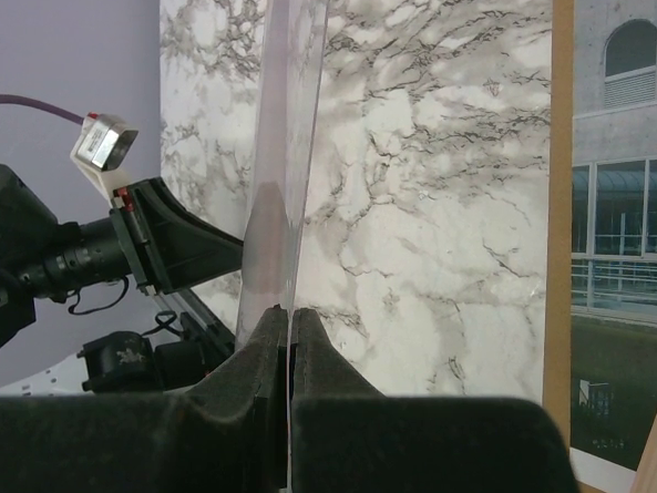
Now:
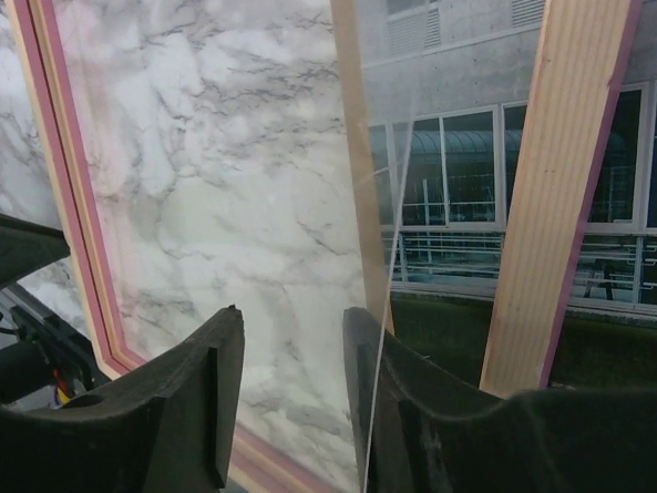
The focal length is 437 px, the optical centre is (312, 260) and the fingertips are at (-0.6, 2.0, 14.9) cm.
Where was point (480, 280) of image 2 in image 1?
out of view
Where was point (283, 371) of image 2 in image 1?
[439, 388]
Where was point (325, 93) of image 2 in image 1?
[531, 135]
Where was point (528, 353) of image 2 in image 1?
out of view
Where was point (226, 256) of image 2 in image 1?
[404, 274]
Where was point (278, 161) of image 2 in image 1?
[474, 192]
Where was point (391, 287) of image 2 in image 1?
[573, 311]
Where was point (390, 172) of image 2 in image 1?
[589, 206]
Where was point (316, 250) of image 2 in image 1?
[498, 272]
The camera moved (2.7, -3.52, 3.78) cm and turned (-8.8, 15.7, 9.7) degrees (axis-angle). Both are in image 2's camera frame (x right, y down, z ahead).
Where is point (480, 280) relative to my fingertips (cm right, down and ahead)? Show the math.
Match in image 1: out of view, so can't triangulate
Depth by eye ≈ 15.0 cm
Right of the camera = (x − centre x) × depth ÷ focal length = (480 − 312) × 15.0 ÷ 437 = 5.8 cm
Down from the camera = (y − centre y) × depth ÷ focal length = (280 − 260) × 15.0 ÷ 437 = 0.7 cm
Offset = (right, down, depth) − fingertips = (5.8, 0.7, 15.0) − (-0.6, 2.0, 14.9) = (6.4, -1.3, 0.1) cm
Would closing now pinch that exact spot? no
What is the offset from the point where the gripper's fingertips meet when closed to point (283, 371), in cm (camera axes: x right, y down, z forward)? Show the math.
Match in image 1: (439, 388)
Lens distortion: small
Without the rotation = (439, 388) rotated by (8.8, -15.7, -9.7) degrees = (327, 302)
Shift in y = 302 − 371 = -69 px
Pixels from centre = 302 − 260 = 42 px
Depth = (focal length × move down − pixels from centre × move ahead) ÷ shift = (437 × (-3.52) − 42 × 3.78) ÷ (-69) = (-1538.24 − 158.76) ÷ (-69) = -1697 ÷ (-69) = 24.6 cm
Right of the camera = (x − centre x) × depth ÷ focal length = (283 − 312) × 24.6 ÷ 437 = -1.6 cm
Down from the camera = (y − centre y) × depth ÷ focal length = (371 − 260) × 24.6 ÷ 437 = 6.2 cm
Offset = (right, down, depth) − fingertips = (-1.6, 6.2, 24.6) − (-0.6, 2.0, 14.9) = (-1.0, 4.2, 9.7) cm
Would closing now pinch that exact spot? no
